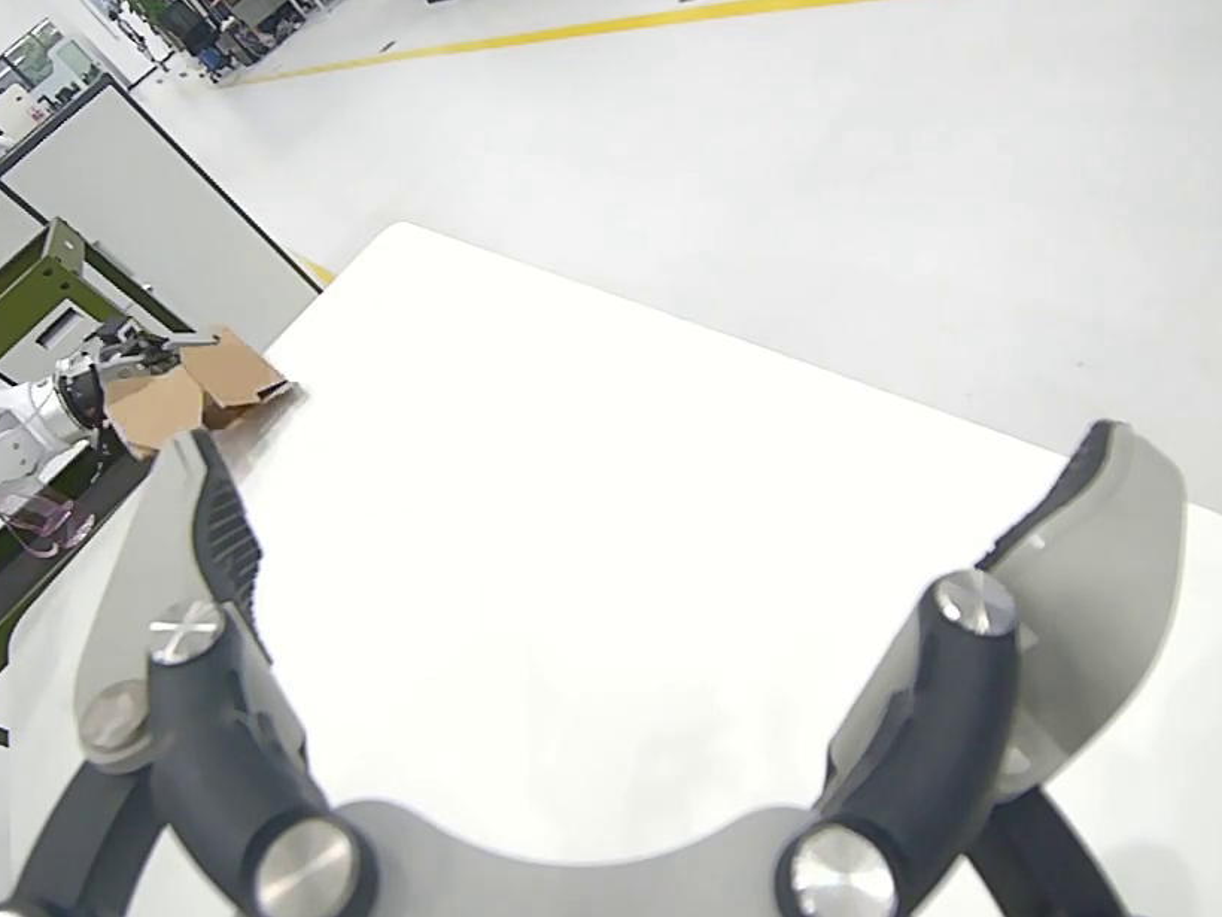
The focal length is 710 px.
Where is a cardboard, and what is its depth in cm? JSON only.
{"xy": [219, 382], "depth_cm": 64.9}
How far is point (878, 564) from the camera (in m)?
0.305
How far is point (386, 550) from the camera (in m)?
0.471
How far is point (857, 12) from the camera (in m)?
1.910
